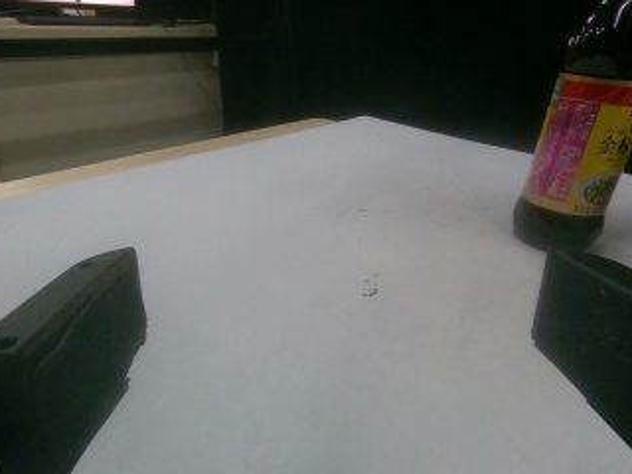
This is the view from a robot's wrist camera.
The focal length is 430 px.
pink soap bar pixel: no pink soap bar in view
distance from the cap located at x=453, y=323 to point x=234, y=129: cap not found
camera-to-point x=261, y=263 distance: 0.30 metres
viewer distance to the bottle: 0.31 metres
